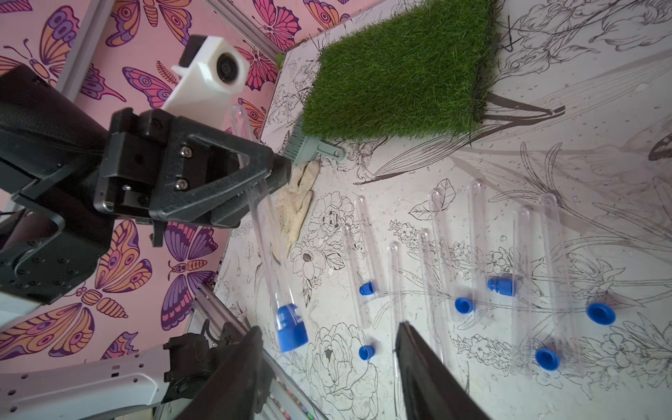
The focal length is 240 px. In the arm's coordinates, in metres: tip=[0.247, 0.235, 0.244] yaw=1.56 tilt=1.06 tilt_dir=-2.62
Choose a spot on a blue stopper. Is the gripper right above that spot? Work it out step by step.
Blue stopper: at (290, 327)
Going straight down, the gripper lands at: (475, 323)
Offset right in the image ≈ -0.038 m
Offset up in the image ≈ 0.003 m
Image right, in the arm's axes = (cos(yaw), sin(yaw)) = (cos(1.56), sin(1.56)) = (0.011, 1.000)
Image up, in the arm's axes = (-sin(yaw), cos(yaw)) = (-1.000, 0.011)
Move = offset right × image right + offset up × image up = -0.038 × (0.011, 1.000) + 0.003 × (-1.000, 0.011) = (-0.003, -0.038) m
Goal = tip + move = (0.247, 0.235) + (-0.003, -0.038) = (0.244, 0.197) m
Distance to move = √((-0.003)² + (-0.038)²) = 0.038 m
Lined up (within 0.02 m)? 0.038 ≥ 0.02, so no
